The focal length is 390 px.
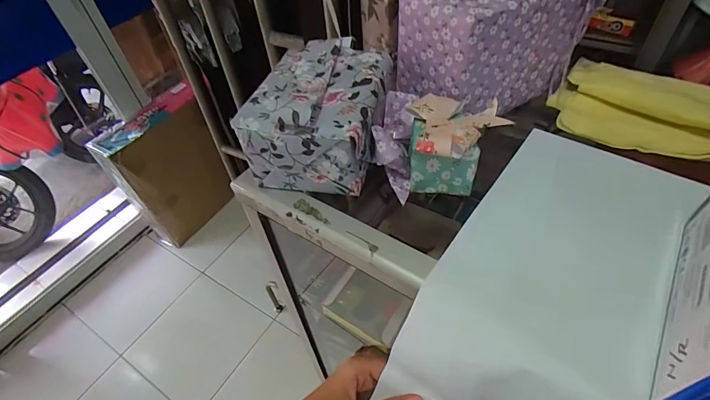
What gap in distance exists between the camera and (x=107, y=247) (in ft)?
5.371

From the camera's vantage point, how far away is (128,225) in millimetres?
1687

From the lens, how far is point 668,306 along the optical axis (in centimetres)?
29.0

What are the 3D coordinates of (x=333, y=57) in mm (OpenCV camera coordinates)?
(-22, -148, 405)

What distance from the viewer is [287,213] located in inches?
15.12

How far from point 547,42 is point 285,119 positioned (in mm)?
287

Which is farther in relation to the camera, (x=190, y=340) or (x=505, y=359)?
(x=190, y=340)

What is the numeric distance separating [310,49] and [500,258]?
11.28 inches

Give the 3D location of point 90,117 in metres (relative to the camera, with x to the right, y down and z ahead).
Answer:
(-1.460, -0.457, 2.147)

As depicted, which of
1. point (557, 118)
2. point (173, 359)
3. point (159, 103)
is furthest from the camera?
point (159, 103)

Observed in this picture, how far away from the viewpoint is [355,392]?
1.049ft

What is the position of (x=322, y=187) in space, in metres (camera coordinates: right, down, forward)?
(-0.032, -0.012, 0.377)

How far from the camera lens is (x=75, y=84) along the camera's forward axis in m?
2.190

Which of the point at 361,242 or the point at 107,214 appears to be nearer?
the point at 361,242

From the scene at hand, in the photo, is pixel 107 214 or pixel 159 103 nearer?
pixel 159 103

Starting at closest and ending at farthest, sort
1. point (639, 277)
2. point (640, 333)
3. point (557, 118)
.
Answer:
1. point (640, 333)
2. point (639, 277)
3. point (557, 118)

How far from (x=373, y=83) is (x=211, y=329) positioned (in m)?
1.372

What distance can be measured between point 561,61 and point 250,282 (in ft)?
4.731

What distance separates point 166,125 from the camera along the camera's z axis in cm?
151.4

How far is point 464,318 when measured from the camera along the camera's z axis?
0.992 ft

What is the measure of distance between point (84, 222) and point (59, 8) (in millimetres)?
939

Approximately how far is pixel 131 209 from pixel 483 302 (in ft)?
6.006

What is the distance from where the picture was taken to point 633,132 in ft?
1.327
